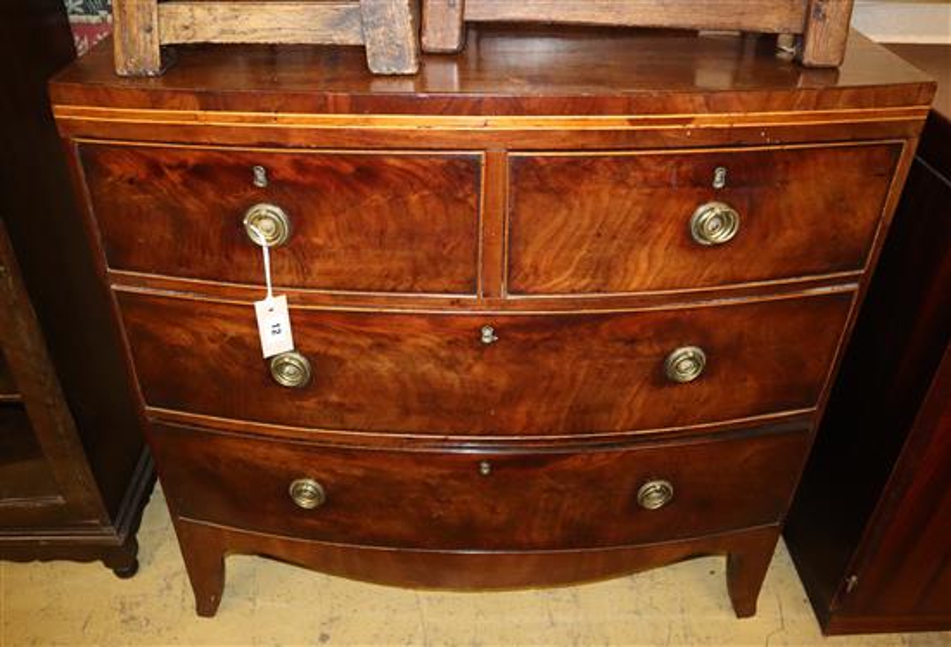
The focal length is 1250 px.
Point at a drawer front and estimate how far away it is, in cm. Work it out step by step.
Position in the image: (488, 371)
Endpoints: (135, 365), (830, 360)
Size in pixels = √((830 - 135)² + (365 - 360)²) = 695 px
Physical size ≈ 89.1 cm
Distance from the camera = focal length × physical size / size in pixels = 1250 × 89.1 / 695 = 160.3 cm
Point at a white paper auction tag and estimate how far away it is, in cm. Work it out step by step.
Position in the image: (272, 313)
Endpoints: (253, 225), (277, 353)
Size in pixels = √((277 - 253)² + (353 - 225)²) = 130 px
Physical size ≈ 16.1 cm
Distance from the camera = focal length × physical size / size in pixels = 1250 × 16.1 / 130 = 154.8 cm
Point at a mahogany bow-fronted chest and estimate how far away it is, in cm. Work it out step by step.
Position in the image: (488, 291)
Endpoints: (121, 312), (868, 270)
Size in pixels = √((868 - 121)² + (312 - 270)²) = 748 px
Physical size ≈ 91.6 cm
Distance from the camera = focal length × physical size / size in pixels = 1250 × 91.6 / 748 = 153.1 cm
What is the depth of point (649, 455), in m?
1.688
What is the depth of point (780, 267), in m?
1.532
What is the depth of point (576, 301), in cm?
152.2
